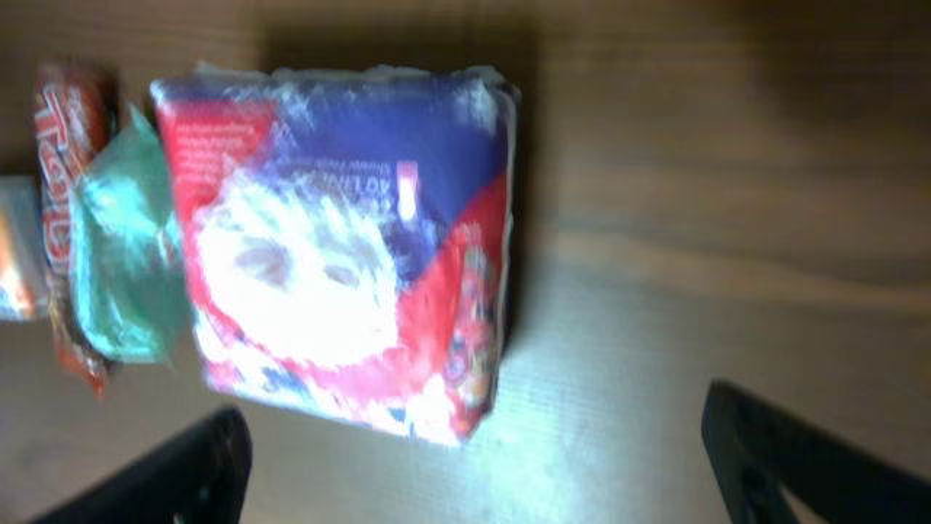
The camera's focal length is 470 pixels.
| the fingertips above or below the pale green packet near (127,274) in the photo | below |
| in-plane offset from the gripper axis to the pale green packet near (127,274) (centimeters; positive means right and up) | [-15.6, -2.5] |
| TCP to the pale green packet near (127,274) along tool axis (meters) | 0.123 |
